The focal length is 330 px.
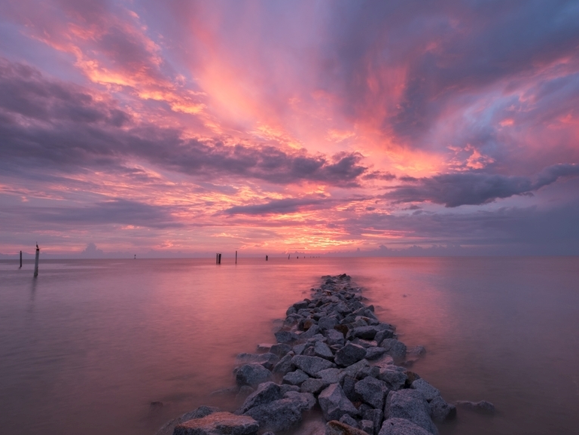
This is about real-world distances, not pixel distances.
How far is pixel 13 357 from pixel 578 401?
13.4 metres

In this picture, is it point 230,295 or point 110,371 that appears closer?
point 110,371

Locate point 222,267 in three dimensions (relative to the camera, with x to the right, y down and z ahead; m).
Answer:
(-12.79, 9.92, 66.20)

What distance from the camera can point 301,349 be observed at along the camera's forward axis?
8.68 m

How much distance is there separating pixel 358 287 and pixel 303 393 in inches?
885

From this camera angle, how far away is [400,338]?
11310mm

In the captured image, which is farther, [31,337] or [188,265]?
[188,265]

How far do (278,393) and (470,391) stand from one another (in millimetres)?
4011

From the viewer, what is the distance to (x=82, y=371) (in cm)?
842

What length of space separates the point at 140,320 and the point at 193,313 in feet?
7.80

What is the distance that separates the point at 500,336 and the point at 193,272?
43685 millimetres

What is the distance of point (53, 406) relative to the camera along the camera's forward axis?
6.45 m

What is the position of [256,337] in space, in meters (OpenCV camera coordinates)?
(-1.11, 4.26, 11.89)

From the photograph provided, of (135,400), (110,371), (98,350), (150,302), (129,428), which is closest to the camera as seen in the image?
(129,428)

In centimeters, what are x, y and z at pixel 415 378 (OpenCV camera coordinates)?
(245, 313, 625)

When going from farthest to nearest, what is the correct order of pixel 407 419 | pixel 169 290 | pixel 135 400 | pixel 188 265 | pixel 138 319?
1. pixel 188 265
2. pixel 169 290
3. pixel 138 319
4. pixel 135 400
5. pixel 407 419

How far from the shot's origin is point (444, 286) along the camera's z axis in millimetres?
28027

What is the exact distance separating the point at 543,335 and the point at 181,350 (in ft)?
39.4

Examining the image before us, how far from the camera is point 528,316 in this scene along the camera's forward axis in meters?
14.1

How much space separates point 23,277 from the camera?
41020mm

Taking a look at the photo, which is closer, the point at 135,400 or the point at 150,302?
the point at 135,400

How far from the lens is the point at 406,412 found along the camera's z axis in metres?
4.90

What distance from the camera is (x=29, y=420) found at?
19.6ft
